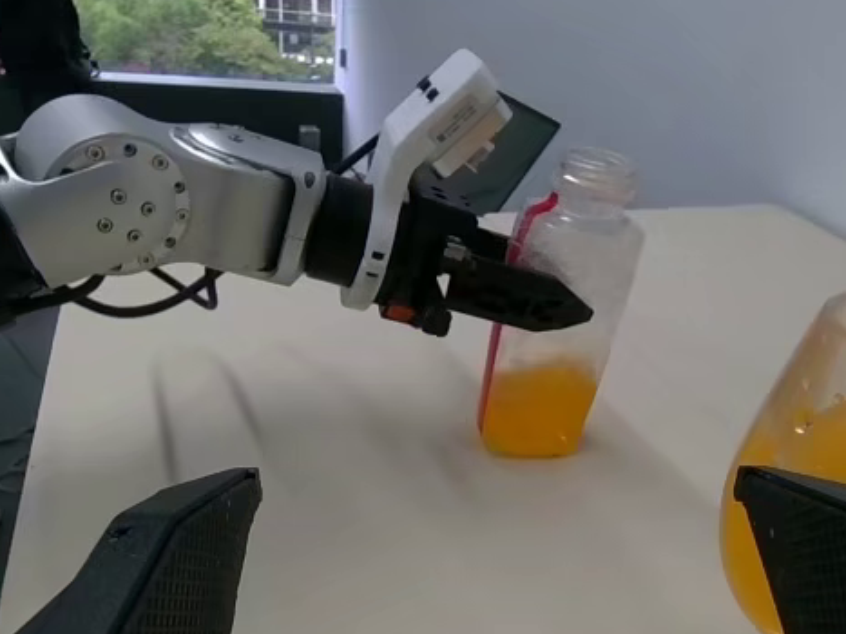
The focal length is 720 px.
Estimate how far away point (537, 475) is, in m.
0.378
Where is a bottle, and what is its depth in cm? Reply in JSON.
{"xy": [578, 236], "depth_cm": 31.7}
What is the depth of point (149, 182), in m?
0.279
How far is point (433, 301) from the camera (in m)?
0.345
